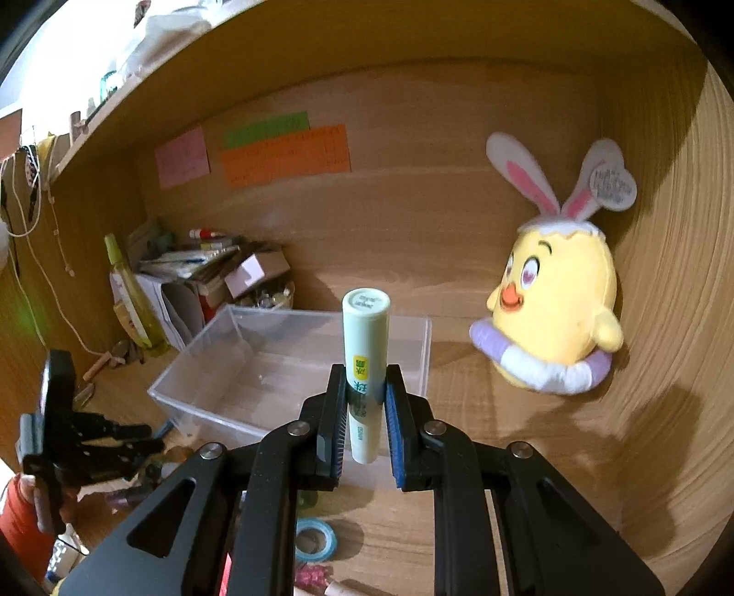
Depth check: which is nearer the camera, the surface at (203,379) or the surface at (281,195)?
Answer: the surface at (203,379)
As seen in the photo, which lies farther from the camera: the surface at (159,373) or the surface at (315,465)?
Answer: the surface at (159,373)
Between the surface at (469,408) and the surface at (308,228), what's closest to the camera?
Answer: the surface at (469,408)
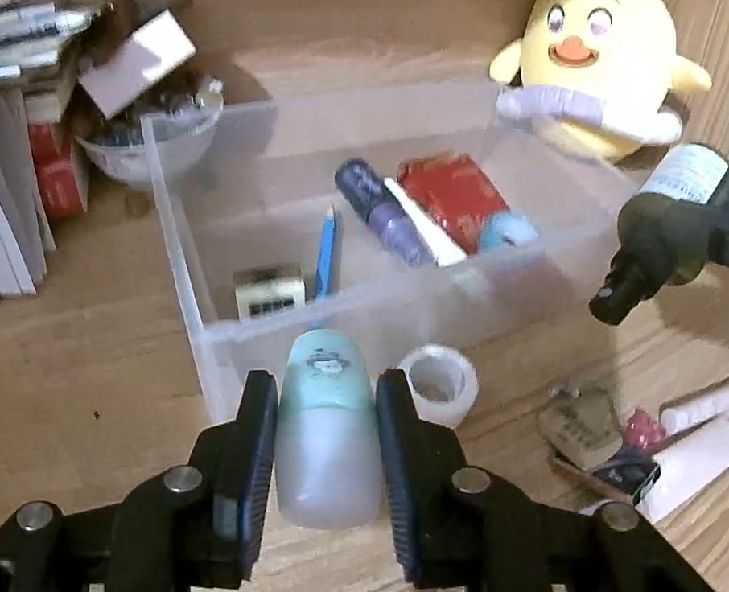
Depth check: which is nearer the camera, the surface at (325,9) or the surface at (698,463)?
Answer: the surface at (698,463)
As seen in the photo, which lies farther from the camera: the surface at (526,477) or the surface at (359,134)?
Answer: the surface at (359,134)
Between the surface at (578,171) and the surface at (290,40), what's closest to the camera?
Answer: the surface at (578,171)
